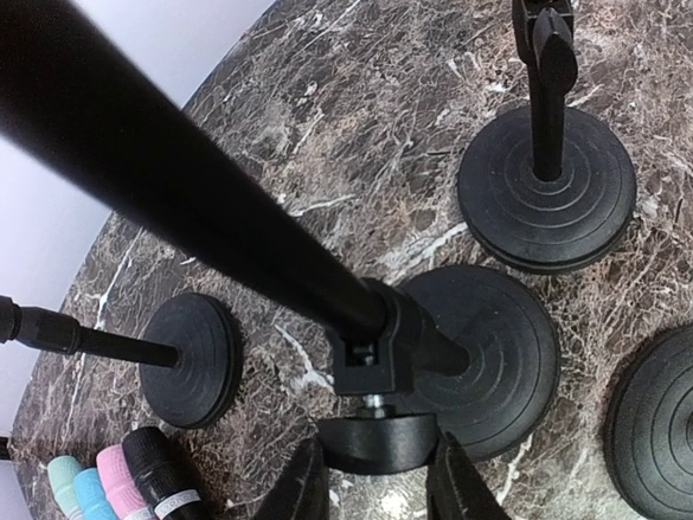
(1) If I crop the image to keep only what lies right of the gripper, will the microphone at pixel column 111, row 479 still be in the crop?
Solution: no
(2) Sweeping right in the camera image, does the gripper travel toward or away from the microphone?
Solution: away from
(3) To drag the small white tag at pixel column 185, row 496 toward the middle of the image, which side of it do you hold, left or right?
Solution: right
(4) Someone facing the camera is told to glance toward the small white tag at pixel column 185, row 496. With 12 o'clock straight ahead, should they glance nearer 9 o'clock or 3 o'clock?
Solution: 3 o'clock
